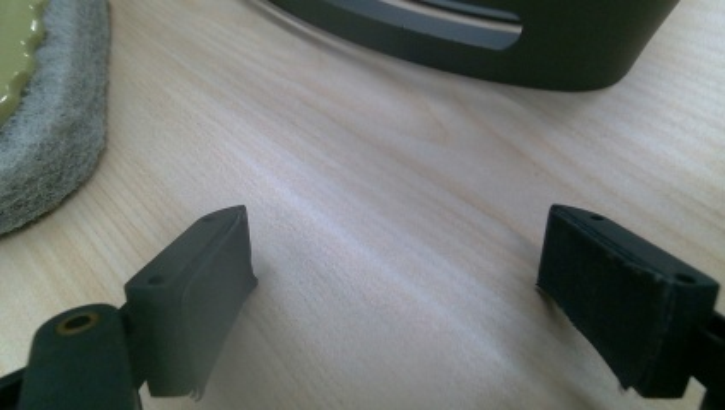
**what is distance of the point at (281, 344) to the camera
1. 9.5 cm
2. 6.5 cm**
1

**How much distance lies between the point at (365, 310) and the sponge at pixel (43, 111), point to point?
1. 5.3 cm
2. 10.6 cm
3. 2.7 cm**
2

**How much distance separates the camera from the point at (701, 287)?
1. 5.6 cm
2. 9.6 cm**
1

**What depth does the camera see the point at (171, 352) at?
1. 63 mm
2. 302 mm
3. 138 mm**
1

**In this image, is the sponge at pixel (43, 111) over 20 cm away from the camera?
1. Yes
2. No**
2

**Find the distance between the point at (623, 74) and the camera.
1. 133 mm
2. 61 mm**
1

